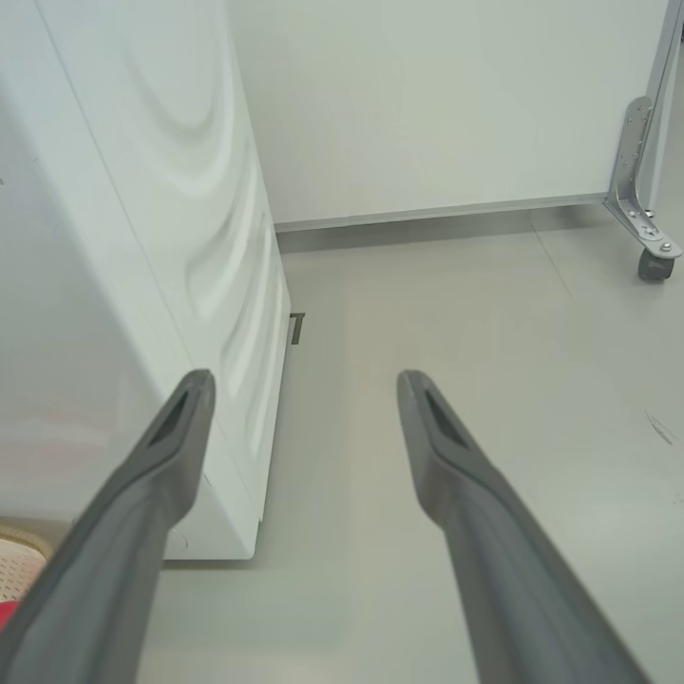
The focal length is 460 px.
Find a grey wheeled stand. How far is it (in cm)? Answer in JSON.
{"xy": [661, 250], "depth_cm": 70.9}
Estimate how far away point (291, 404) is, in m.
0.695
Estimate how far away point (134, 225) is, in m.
0.298
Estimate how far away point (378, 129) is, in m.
0.781
